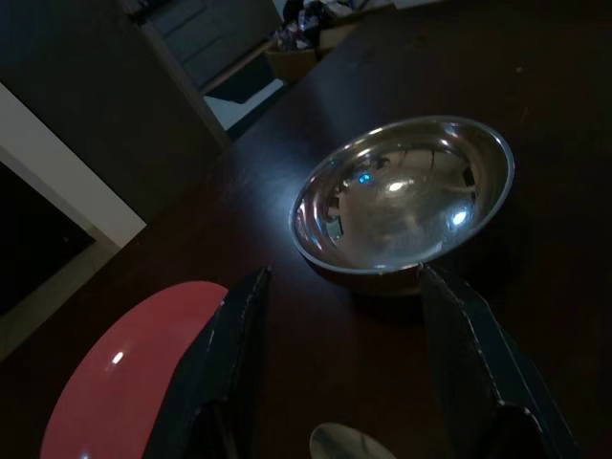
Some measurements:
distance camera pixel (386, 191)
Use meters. 0.333 m
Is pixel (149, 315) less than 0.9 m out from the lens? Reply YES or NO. YES
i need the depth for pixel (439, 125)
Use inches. 12.5 in
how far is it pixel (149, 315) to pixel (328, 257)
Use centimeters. 21.5 cm
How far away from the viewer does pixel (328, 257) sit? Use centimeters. 30.1 cm
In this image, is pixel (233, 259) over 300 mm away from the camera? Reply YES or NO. YES
